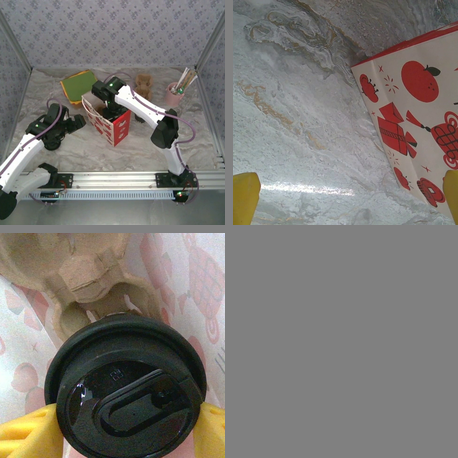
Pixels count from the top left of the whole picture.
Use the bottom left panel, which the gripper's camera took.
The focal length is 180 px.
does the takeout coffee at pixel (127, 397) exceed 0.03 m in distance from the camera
Yes.
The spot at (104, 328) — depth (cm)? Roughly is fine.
~8 cm.
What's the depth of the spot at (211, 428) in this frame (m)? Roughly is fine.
~0.07 m.
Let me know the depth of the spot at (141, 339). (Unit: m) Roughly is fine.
~0.08 m.
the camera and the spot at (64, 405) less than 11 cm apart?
Yes.
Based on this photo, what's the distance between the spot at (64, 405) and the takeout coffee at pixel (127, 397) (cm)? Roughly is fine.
~3 cm.
